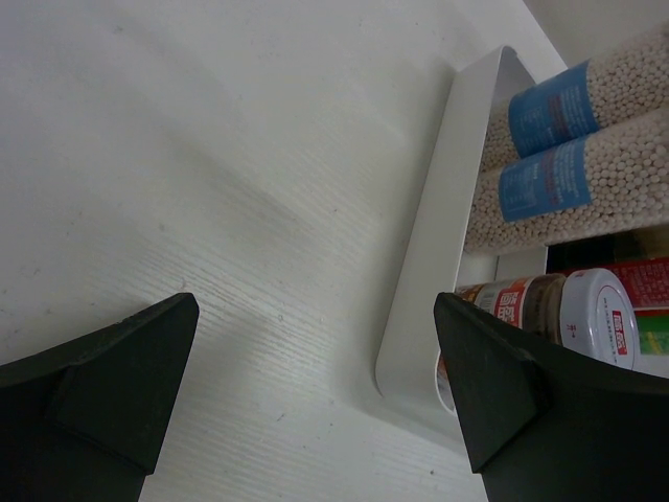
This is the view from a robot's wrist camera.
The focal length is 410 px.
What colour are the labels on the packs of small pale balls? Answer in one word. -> Blue
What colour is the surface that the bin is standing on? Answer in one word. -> White
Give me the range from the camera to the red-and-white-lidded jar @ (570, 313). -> About 18.1 cm from the camera.
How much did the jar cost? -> Can't tell from the photo.
